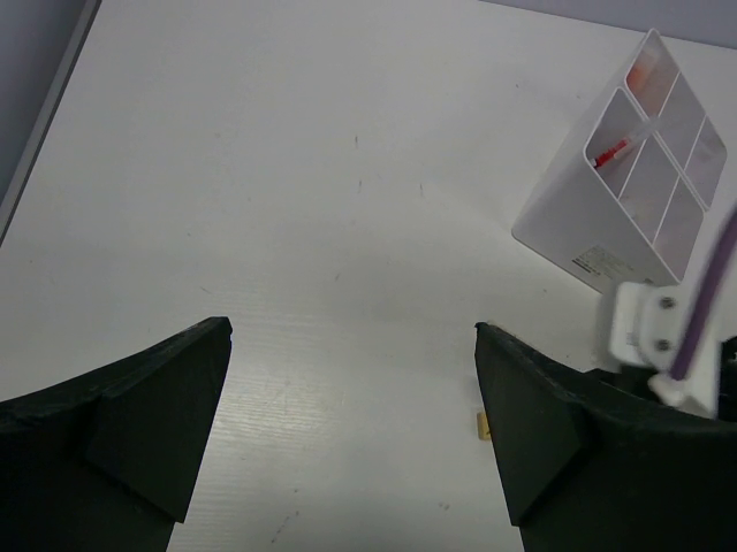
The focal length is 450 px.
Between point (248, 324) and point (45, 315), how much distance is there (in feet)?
0.530

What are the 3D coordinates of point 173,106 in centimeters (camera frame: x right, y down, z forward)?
(-19.9, -17.8, 45.8)

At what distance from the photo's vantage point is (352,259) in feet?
1.400

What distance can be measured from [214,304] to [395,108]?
0.958 ft

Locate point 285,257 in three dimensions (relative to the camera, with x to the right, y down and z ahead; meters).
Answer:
(-0.077, -0.021, 0.417)

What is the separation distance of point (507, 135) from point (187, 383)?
1.610 feet

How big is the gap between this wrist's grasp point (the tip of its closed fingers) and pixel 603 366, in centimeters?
12.7

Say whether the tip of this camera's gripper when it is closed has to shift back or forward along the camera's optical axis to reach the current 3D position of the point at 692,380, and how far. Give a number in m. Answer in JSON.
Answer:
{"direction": "forward", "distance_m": 0.037}

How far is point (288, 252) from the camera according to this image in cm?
41.9

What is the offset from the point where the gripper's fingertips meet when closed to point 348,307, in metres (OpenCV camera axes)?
(-0.012, 0.008, 0.259)

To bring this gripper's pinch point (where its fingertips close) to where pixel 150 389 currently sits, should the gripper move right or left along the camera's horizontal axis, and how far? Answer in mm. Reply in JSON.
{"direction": "left", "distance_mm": 41}

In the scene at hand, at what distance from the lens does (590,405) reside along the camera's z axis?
79 mm

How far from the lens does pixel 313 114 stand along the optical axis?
0.484 meters

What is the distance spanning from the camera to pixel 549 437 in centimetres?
8.8

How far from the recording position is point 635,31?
2.065 feet

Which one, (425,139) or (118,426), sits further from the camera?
(425,139)

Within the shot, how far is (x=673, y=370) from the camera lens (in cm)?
18.9

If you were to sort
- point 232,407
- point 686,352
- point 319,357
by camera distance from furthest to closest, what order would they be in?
point 319,357, point 232,407, point 686,352

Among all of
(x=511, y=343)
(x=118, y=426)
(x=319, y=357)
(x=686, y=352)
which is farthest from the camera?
(x=319, y=357)

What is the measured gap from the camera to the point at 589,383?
0.303 feet

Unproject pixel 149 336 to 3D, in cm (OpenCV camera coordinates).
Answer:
(-18.1, 4.6, 37.1)

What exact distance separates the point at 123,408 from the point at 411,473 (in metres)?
0.316

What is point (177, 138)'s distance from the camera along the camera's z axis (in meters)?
0.446

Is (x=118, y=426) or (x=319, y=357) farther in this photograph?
(x=319, y=357)

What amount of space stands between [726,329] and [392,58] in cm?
47.1

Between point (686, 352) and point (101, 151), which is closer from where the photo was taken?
point (686, 352)

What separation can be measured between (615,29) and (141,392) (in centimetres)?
76.0
